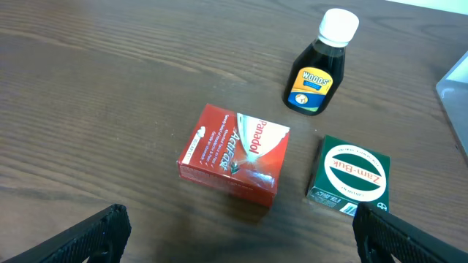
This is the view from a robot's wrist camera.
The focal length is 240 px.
Prompt: If you faced the camera, which of your ears, left or right, would be nearer to the green Zam-Buk box at pixel (349, 181)?
Response: Left

Prompt: With the least rotation, the arm should get the green Zam-Buk box at pixel (349, 181) off the edge of the image. Should the camera yaw right or left?
Response: Left

Prompt: Sideways bump of the smooth white cap at pixel (340, 21) with the gripper: leading edge is right or left, camera view?
Response: Right

Prompt: If the gripper moved left, as seen from its wrist camera, would that carry it toward the bottle at pixel (316, 75)?
Response: No

